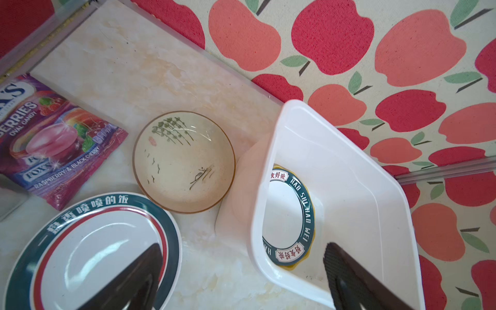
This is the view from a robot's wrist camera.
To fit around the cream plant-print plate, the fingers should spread 177 millimetres.
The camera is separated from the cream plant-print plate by 328 millimetres.
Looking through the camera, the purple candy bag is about 228 millimetres away.
